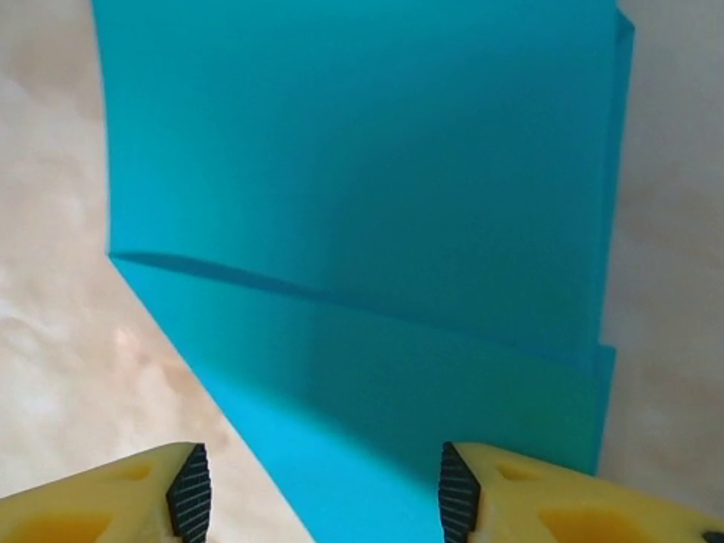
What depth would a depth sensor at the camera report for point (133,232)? 12.1 cm
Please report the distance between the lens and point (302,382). 11.2 cm
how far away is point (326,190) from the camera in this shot 10.3 cm
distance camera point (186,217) 11.5 cm
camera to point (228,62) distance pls 10.6 cm
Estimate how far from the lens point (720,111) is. 8.1 cm
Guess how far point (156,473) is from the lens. 7.8 cm
